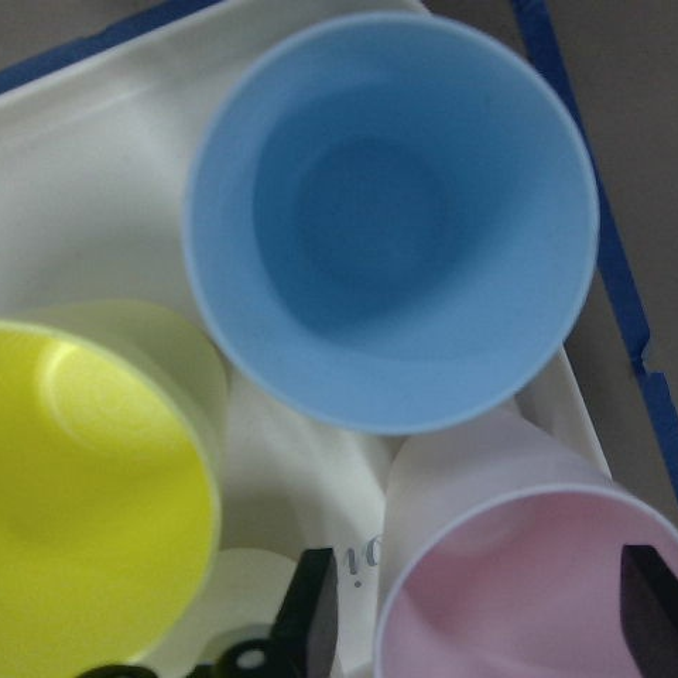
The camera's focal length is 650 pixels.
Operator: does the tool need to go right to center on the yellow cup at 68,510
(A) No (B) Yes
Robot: (A)
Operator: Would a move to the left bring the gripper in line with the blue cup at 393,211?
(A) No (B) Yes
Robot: (B)
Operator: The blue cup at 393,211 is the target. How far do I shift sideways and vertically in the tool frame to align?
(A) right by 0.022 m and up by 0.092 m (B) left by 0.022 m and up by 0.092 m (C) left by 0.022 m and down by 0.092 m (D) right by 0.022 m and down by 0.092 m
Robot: (B)
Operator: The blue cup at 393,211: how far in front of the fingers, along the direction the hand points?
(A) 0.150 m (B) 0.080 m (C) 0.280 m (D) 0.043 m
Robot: (D)
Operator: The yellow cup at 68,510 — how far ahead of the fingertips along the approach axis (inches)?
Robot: 0.3 in
